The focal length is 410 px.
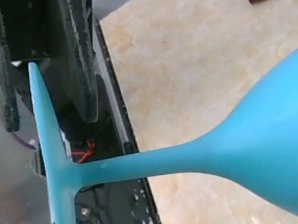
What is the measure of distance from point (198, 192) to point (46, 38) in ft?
0.940

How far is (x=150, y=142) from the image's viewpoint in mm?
512

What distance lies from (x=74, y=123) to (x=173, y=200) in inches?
6.49

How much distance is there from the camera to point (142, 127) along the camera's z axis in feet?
1.751

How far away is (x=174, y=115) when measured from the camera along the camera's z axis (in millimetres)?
521

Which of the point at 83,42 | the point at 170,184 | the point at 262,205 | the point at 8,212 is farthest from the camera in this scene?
the point at 8,212

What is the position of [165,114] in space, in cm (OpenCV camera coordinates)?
(1.9, 0.4, 53.0)

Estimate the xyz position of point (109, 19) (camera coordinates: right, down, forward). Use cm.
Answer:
(-7.1, -15.8, 72.7)

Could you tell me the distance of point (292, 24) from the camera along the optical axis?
1.730 ft

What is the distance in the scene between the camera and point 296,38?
1.674ft

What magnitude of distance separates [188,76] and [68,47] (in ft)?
1.330

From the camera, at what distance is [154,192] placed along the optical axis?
462mm

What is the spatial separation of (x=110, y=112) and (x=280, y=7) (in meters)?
0.249

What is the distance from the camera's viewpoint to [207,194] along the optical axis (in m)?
0.431

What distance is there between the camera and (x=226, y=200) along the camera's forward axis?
418 millimetres

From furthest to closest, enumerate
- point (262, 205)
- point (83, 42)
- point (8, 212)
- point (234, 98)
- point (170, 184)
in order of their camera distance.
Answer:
1. point (8, 212)
2. point (234, 98)
3. point (170, 184)
4. point (262, 205)
5. point (83, 42)

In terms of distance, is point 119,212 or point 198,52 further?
point 198,52

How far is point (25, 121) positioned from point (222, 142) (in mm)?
566

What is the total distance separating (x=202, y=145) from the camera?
0.134 metres

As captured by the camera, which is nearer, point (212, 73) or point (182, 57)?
point (212, 73)

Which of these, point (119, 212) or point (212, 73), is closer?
point (119, 212)

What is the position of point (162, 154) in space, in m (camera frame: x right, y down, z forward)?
(0.004, 0.014, 0.132)

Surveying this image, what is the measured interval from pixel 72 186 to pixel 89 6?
0.244 feet
